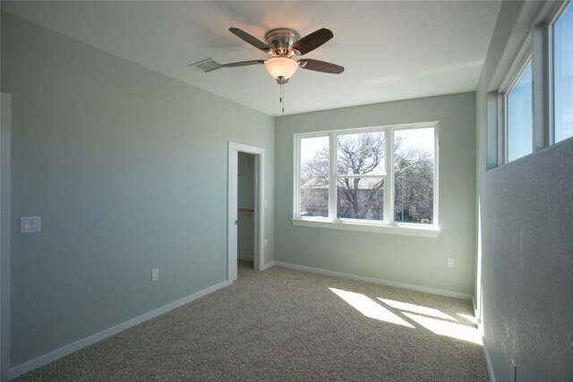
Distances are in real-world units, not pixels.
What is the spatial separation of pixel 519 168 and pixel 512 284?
609 millimetres

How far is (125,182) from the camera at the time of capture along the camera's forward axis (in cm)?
287

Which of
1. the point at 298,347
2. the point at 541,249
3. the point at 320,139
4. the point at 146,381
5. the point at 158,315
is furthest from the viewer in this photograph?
the point at 320,139

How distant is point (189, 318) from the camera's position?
3082mm

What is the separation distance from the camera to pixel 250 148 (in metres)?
4.57

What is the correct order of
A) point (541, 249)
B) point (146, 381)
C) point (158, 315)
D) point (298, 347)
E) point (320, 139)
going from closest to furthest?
point (541, 249)
point (146, 381)
point (298, 347)
point (158, 315)
point (320, 139)

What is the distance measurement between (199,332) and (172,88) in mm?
2634

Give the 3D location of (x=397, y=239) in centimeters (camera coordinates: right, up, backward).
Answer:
(157, -68, -411)

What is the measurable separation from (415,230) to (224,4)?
136 inches

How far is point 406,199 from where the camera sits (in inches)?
163

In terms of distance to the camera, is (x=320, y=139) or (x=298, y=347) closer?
(x=298, y=347)

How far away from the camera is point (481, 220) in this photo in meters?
2.81

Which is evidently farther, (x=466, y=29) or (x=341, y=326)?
(x=341, y=326)

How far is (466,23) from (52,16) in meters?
3.06

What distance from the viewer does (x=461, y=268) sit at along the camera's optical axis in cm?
374

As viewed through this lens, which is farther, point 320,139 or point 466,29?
point 320,139

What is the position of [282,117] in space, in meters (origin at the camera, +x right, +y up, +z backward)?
(-0.07, 1.28, -5.09)

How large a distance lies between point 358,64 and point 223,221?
2.61 m

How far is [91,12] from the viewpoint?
2082 millimetres

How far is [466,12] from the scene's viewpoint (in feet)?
6.64

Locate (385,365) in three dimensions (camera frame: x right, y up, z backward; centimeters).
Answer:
(78, -138, -230)

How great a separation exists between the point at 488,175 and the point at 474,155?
148 centimetres

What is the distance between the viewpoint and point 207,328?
287 centimetres
